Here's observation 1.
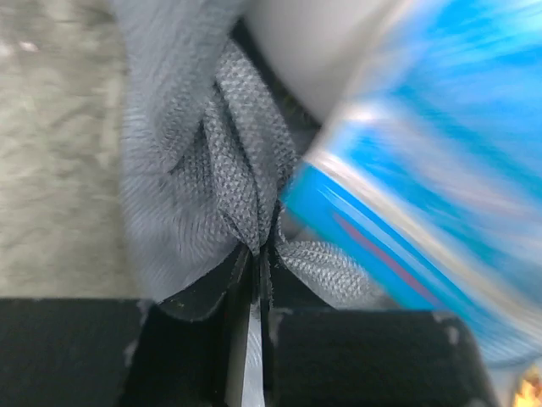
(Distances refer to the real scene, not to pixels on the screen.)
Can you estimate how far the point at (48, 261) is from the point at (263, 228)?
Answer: about 0.11 m
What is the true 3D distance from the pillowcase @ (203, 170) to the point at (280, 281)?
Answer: about 0.07 m
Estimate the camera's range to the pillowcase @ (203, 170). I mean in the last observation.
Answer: about 0.15 m
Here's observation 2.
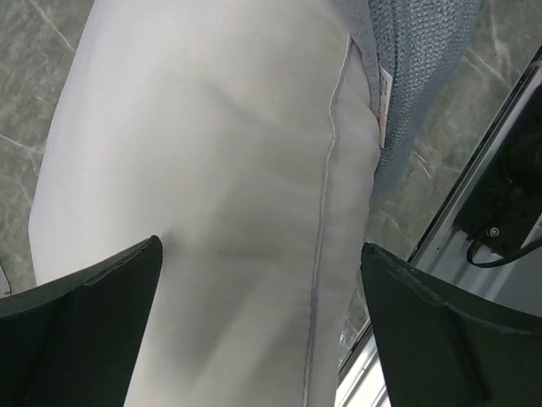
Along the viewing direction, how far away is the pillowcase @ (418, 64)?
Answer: about 0.18 m
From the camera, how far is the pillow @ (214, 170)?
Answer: about 0.15 m
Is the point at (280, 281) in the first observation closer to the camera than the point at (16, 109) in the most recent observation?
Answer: yes
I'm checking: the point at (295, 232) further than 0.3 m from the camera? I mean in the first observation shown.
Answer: no
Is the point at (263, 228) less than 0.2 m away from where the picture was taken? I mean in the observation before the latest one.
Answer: yes
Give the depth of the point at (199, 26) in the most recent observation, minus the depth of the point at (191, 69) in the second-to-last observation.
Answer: 0.03 m
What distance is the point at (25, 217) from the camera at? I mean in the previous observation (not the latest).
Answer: about 0.15 m
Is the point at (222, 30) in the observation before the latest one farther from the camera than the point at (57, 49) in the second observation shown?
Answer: no
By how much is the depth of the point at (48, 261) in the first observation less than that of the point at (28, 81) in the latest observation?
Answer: 0.29 m
